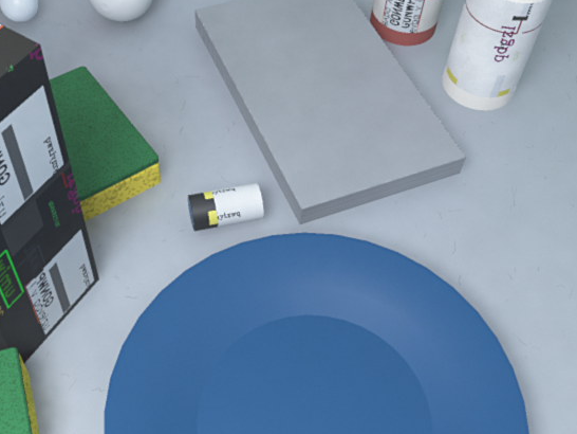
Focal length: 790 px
Tell me the distance from the viewpoint to the battery seen at <225, 206>. Report lengths in inches. No need to be exact.

22 inches

Say which is nearer to the lens: the box seen at <326, 98> or the spot at pixel <8, 383>.

the spot at pixel <8, 383>

how far apart the box seen at <326, 98> and the battery seen at <225, 206>
Report lengths in inches. No need to be exact.

5 inches

